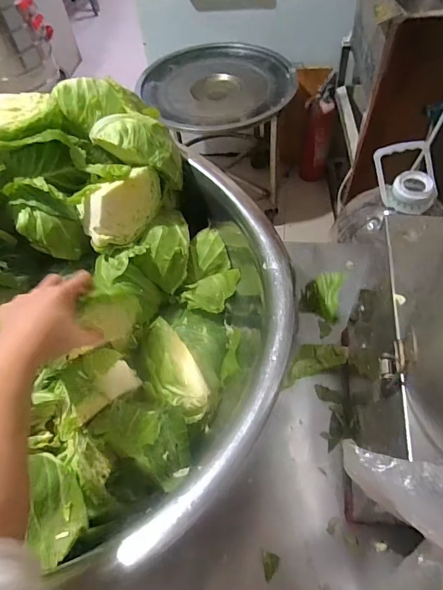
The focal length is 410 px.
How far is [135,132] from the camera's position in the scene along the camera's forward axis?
58.4cm

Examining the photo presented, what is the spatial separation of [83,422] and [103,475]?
0.065 meters

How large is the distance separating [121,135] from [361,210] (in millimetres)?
545

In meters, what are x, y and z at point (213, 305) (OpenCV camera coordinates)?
(-0.012, 0.016, 0.645)

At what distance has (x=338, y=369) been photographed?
64.1cm

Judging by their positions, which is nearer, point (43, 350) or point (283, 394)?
point (43, 350)

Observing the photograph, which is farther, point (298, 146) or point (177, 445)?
point (298, 146)

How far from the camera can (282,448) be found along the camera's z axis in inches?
23.55

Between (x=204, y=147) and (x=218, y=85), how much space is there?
55.8 centimetres

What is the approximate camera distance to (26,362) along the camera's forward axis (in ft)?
1.194

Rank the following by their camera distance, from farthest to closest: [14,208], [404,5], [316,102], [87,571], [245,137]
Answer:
1. [245,137]
2. [316,102]
3. [404,5]
4. [14,208]
5. [87,571]

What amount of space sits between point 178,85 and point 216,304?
4.472ft

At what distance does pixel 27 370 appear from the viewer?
14.38 inches

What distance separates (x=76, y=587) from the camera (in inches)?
15.17

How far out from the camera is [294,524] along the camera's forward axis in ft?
1.783

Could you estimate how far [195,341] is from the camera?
2.050 ft

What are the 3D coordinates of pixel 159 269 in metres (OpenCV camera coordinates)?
(-0.095, -0.039, 0.627)

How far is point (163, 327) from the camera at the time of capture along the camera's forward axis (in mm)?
589

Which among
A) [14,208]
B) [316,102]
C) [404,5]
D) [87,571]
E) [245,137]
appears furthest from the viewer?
[245,137]

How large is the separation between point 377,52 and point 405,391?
1393mm

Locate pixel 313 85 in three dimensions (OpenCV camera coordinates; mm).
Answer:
(421, -963, 1883)

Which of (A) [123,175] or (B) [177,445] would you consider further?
(A) [123,175]

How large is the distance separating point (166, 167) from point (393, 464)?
50.2cm
